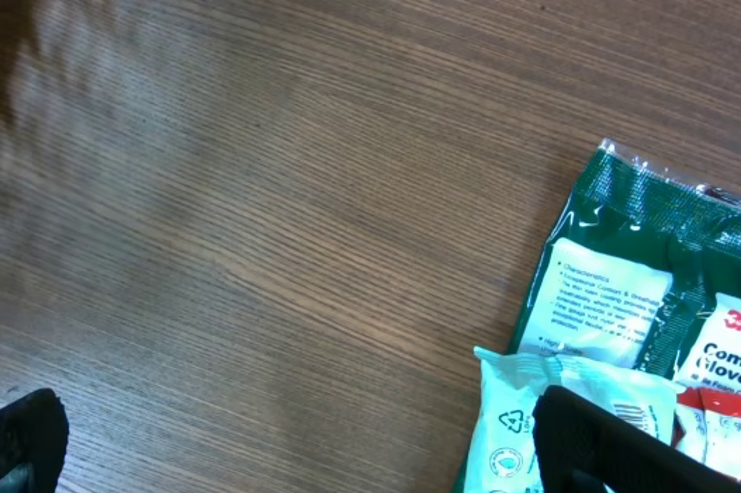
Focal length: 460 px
Input: How far in the gripper's pointing direction does the package seen at column 634, row 393 lie beyond the fingertips?
Output: 7.3 cm
Input: What's the horizontal offset of the package seen at column 634, row 393 from the tool tip in this view?
Output: right by 13.8 cm
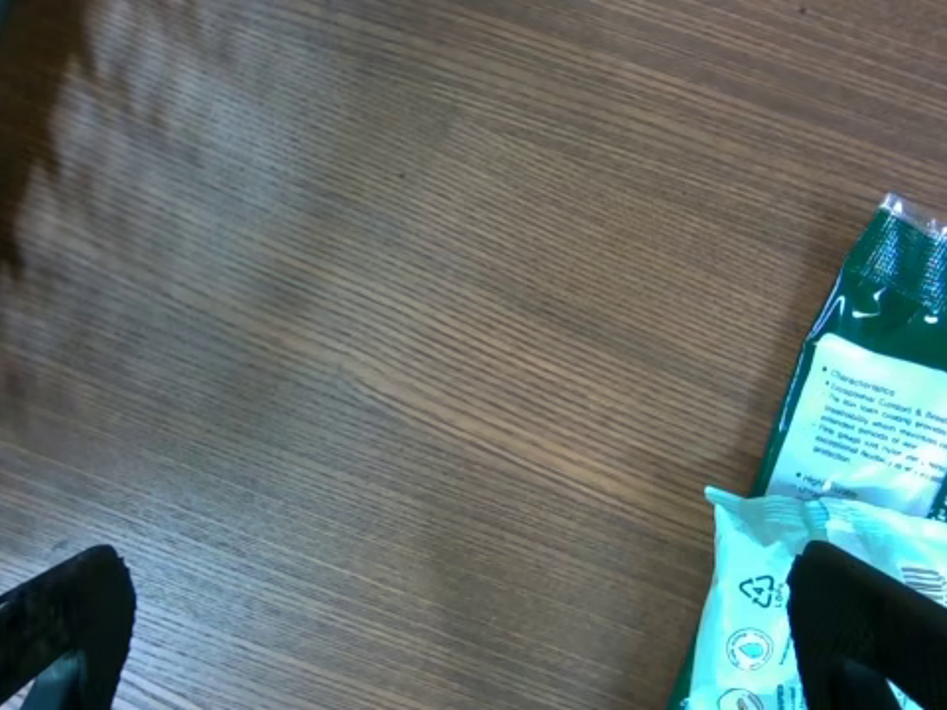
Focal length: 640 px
Input: How far in the gripper's pointing direction does the package seen at column 930, row 553 lie beyond the fingertips?
Output: 7.3 cm
Input: What's the horizontal offset of the package seen at column 930, row 553 from the tool tip in this view?
Output: right by 13.8 cm
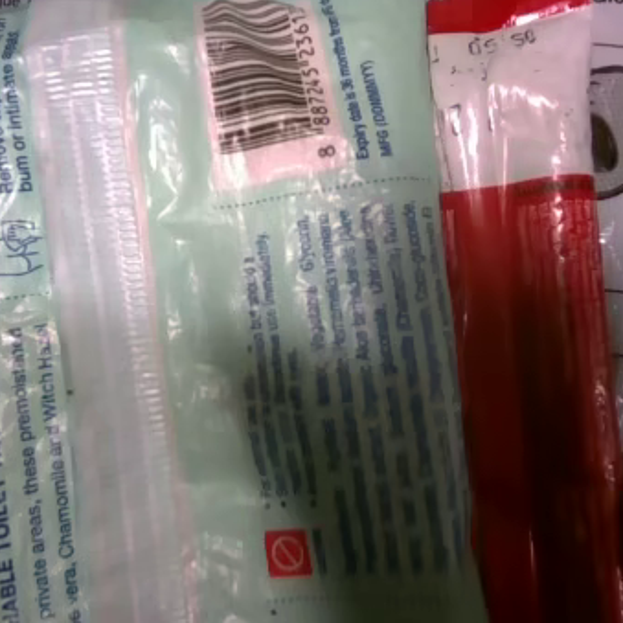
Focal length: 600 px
Input: How far in the gripper's pointing direction does the package seen at column 511, row 26 lie beyond the fingertips?
Output: 1.8 cm
Input: What's the horizontal offset of the package seen at column 511, row 26 from the tool tip in this view?
Output: right by 2.6 cm
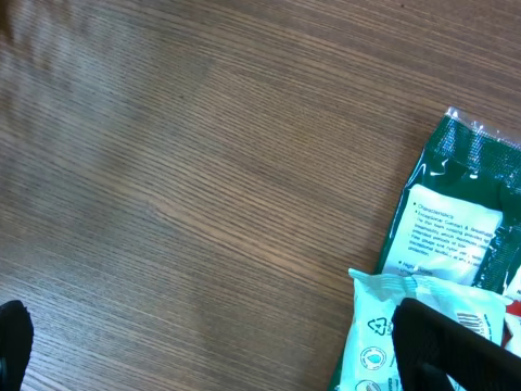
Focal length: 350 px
Input: How far in the gripper's pointing direction does the package seen at column 472, row 305 lie beyond the fingertips?
Output: 7.2 cm
Input: What's the horizontal offset of the package seen at column 472, row 305 from the tool tip in this view?
Output: right by 13.9 cm
